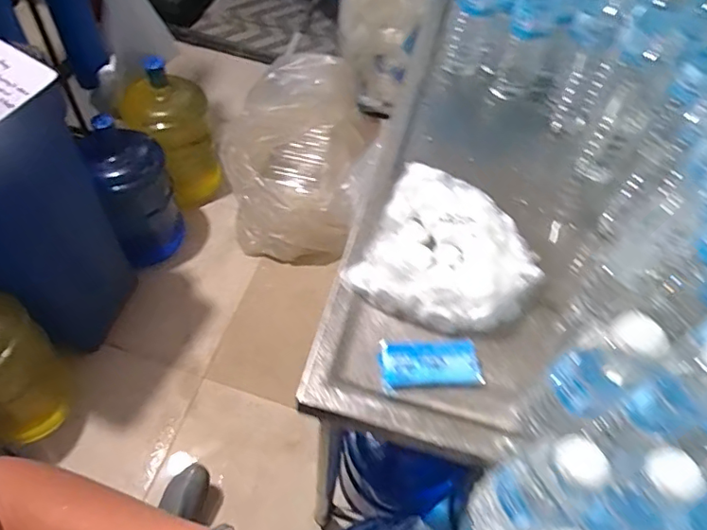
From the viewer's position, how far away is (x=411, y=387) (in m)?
0.58

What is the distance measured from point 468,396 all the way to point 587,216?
0.34m

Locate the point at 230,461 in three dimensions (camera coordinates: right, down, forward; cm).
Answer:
(-32.3, 51.3, 138.5)

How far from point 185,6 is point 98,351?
1.87m

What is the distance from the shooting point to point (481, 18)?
0.88m

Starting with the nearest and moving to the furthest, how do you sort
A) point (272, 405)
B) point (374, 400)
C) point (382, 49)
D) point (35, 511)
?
1. point (35, 511)
2. point (374, 400)
3. point (272, 405)
4. point (382, 49)

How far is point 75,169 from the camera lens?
1122 millimetres

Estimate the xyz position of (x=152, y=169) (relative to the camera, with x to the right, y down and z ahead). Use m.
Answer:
(-0.556, -0.263, 1.458)

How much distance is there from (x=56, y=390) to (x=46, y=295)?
25.2cm

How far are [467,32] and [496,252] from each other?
42.5cm

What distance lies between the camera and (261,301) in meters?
1.78

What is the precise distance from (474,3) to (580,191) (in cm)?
34.0

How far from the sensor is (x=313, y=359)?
0.60 meters

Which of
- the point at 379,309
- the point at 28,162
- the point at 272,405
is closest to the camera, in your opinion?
the point at 379,309

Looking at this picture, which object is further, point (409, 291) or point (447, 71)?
point (447, 71)

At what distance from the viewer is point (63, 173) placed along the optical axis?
3.631ft

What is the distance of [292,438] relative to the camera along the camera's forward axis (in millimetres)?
1412

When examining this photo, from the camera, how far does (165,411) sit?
1.43 m

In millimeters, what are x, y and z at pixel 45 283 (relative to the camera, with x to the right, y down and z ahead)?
(-796, 48, 1342)

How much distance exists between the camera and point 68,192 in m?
1.14

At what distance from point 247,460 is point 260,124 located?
3.275 ft

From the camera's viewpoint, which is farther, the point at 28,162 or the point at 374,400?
the point at 28,162

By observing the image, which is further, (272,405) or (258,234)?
(258,234)
